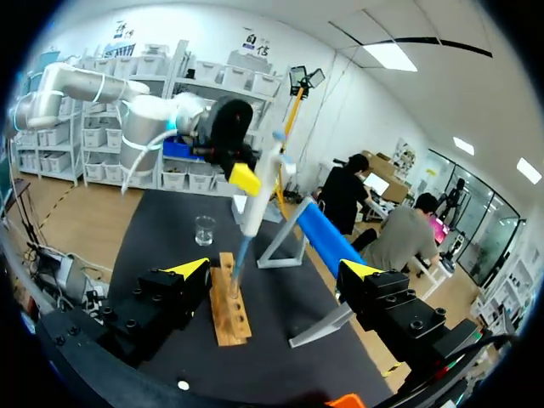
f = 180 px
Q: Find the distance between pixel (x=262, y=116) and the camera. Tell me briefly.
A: Relative to the camera, pixel (x=262, y=116) sits at a depth of 208.6 cm.
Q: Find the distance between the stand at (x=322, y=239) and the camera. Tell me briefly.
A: Relative to the camera, the stand at (x=322, y=239) sits at a depth of 40.0 cm.
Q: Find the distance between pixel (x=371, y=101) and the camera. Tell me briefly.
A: Relative to the camera, pixel (x=371, y=101) sits at a depth of 265.7 cm.
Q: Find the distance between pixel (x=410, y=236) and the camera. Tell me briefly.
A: Relative to the camera, pixel (x=410, y=236) sits at a depth of 102.7 cm.
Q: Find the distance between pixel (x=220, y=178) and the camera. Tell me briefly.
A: Relative to the camera, pixel (x=220, y=178) sits at a depth of 220.3 cm.
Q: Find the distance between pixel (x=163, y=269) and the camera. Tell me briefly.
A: Relative to the camera, pixel (x=163, y=269) sits at a depth of 42.1 cm.
